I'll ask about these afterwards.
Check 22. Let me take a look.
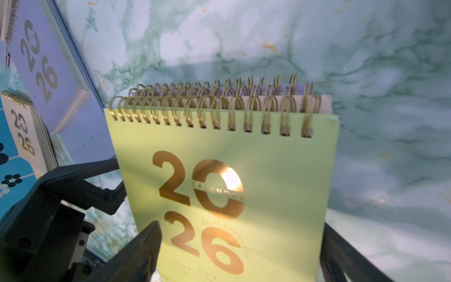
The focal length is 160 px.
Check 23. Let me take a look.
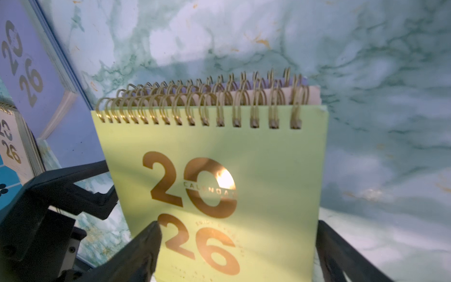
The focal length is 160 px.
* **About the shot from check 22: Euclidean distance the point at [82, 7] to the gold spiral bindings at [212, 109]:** 20.5 cm
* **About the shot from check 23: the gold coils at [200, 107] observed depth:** 8.2 cm
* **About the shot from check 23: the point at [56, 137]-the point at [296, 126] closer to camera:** the point at [296, 126]
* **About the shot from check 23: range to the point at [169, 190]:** 10.9 cm
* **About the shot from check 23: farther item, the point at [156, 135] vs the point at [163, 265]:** the point at [163, 265]
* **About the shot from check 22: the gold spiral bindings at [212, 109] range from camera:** 8.1 cm
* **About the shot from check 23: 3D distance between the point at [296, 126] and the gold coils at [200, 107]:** 4.6 cm
